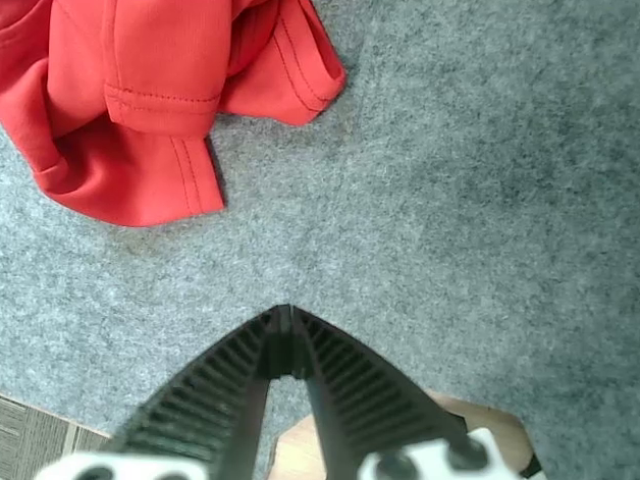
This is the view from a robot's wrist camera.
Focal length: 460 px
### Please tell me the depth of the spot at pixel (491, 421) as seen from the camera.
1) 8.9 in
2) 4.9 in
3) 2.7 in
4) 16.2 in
1) 8.9 in

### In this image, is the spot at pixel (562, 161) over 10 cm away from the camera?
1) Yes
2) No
1) Yes

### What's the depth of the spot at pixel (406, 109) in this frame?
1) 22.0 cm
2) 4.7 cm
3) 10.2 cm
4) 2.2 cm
1) 22.0 cm

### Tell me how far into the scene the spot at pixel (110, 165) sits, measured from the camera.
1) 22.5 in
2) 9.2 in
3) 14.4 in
2) 9.2 in

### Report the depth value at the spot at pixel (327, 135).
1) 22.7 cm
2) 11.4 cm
1) 22.7 cm

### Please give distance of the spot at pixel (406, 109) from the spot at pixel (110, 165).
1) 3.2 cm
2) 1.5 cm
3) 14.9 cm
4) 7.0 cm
3) 14.9 cm

